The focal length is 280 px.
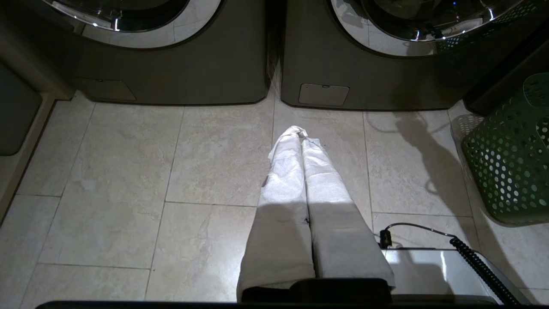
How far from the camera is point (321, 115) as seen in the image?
1066 millimetres

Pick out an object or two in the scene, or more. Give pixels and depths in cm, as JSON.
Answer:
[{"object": "floor tiles", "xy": [129, 193], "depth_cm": 93.0}]

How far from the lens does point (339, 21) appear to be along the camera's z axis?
27.07 inches

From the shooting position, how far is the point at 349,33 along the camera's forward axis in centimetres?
71.7

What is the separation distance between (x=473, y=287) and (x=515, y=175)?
0.390 m

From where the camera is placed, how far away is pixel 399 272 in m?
0.602

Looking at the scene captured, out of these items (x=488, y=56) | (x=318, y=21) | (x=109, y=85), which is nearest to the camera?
(x=318, y=21)

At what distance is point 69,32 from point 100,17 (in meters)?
0.113

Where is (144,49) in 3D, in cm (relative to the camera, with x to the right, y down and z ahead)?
(-37.2, -30.0, 78.6)

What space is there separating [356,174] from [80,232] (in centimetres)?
92.7

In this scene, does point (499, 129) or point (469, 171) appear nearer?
point (499, 129)

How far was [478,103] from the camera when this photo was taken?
103.9cm

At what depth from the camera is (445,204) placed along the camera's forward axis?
92.6 cm

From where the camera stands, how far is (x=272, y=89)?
1.111 m

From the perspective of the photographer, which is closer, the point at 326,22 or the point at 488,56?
the point at 326,22

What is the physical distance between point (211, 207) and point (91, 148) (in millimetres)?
497

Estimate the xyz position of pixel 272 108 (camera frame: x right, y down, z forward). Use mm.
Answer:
(-13, -180, 1076)

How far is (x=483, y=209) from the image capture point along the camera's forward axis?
0.917m
